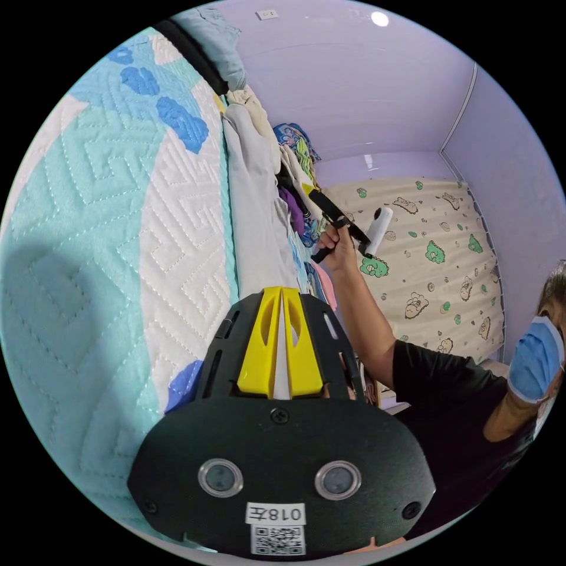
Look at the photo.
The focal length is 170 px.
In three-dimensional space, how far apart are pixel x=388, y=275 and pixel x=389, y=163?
That's roughly 1.25 m.
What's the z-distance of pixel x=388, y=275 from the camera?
About 1.25 m.
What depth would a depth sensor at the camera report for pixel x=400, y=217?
Approximately 1.22 m.
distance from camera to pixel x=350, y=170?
Looks like 1.39 m.
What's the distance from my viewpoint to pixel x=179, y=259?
Pixel x=179, y=259 sits about 0.09 m away.
